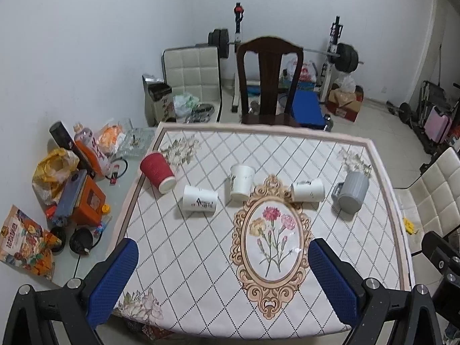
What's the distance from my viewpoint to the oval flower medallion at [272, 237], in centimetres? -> about 51.1 centimetres
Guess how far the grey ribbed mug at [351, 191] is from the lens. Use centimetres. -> about 49.5 centimetres
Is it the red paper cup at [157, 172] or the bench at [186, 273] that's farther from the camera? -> the red paper cup
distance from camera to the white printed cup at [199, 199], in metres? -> about 0.527 metres
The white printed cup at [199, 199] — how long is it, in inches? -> about 3.6 inches
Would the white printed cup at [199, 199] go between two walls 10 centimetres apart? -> yes
